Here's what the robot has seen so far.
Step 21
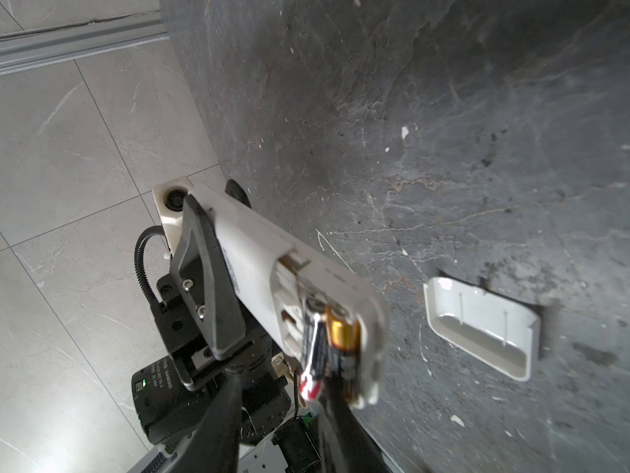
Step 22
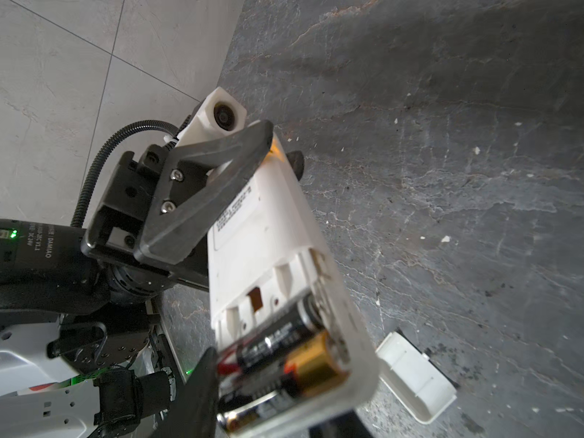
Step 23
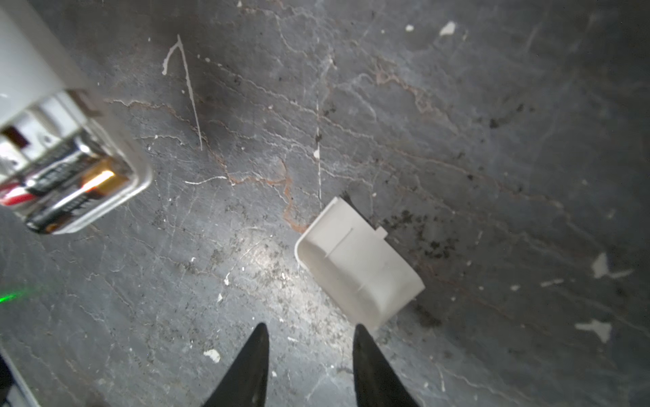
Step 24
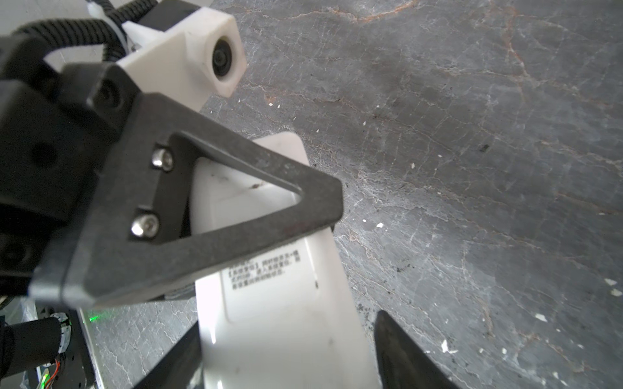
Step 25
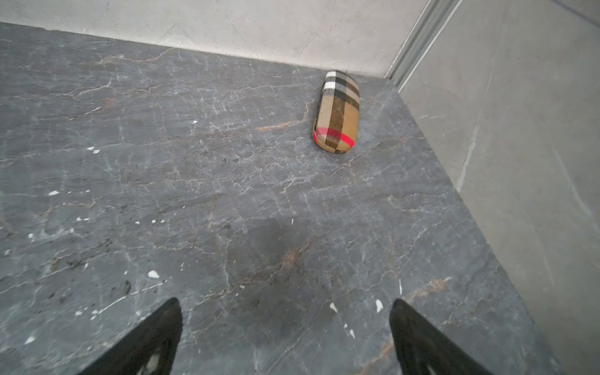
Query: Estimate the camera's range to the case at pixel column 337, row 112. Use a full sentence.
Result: From where the picture was taken, the case at pixel column 337, row 112 is about 291mm away.
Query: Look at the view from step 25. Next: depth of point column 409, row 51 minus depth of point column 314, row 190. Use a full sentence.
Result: Measured from the camera, point column 409, row 51 sits behind point column 314, row 190 by 172mm.
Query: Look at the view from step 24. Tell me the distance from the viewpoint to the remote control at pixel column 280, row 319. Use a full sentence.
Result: The distance between the lens and the remote control at pixel column 280, row 319 is 70mm.
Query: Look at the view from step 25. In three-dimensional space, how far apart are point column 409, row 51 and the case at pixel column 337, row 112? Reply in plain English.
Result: Straight-line distance, point column 409, row 51 to the case at pixel column 337, row 112: 285mm.
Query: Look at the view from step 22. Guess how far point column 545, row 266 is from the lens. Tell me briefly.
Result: Point column 545, row 266 appears at a camera distance of 184mm.
